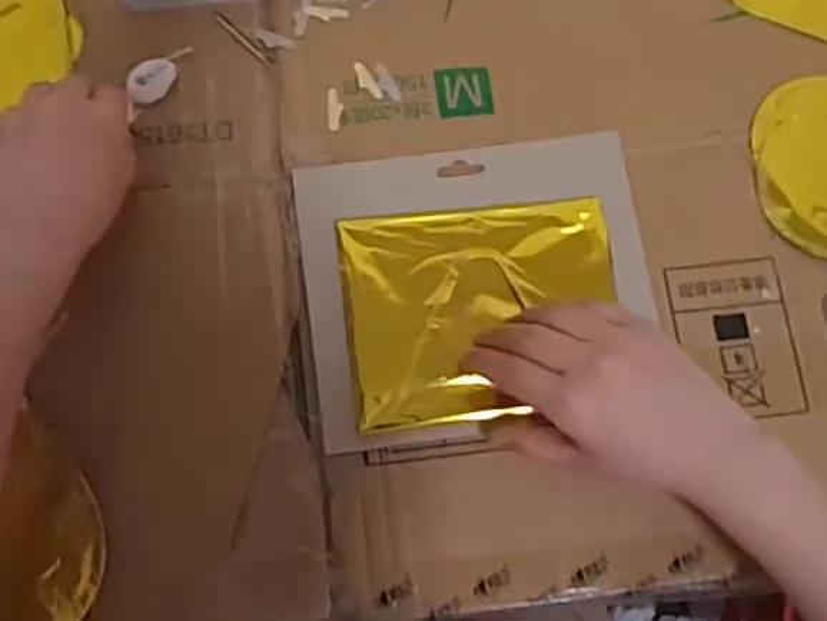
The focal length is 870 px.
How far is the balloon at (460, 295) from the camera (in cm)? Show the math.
Edge pixels: (348, 325), (616, 293)
Real size ≈ 15.0 cm
Size in the image = sqrt((616 - 348)^2 + (325 - 293)^2) = 270 px
Distance from the camera = focal length * real size / size in the image = 870 * 15.0 / 270 = 48.3 cm
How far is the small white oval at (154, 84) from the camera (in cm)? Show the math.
Edge pixels: (126, 79), (176, 79)
Real size ≈ 2.9 cm
Size in the image = 176 - 126 = 50 px
Distance from the camera = focal length * real size / size in the image = 870 * 2.9 / 50 = 50.5 cm
